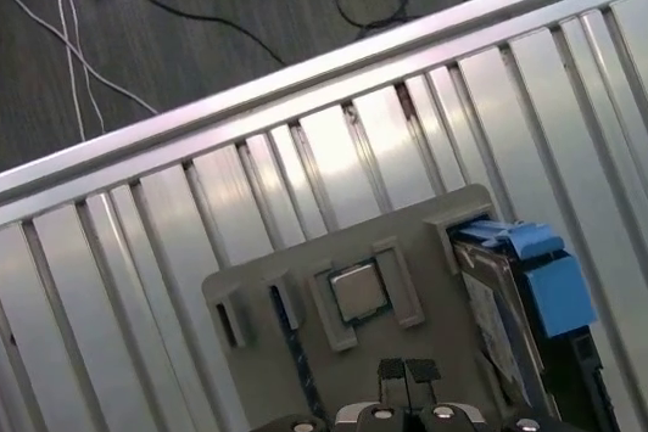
[request] What depth does the camera see the holder located at (268, 276) at? A rough figure will do.
[reply] About 32 cm from the camera.
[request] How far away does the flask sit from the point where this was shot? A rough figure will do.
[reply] I can't find the flask in this picture.
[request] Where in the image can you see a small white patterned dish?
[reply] I can't find the small white patterned dish in this picture.
[request] Where in the image do you see the small square chip, and how far from the camera (in centimeters)?
[reply] (355, 290), 32 cm
[request] Locate the disk and estimate the distance from the camera (centimeters).
[reply] (504, 318), 22 cm
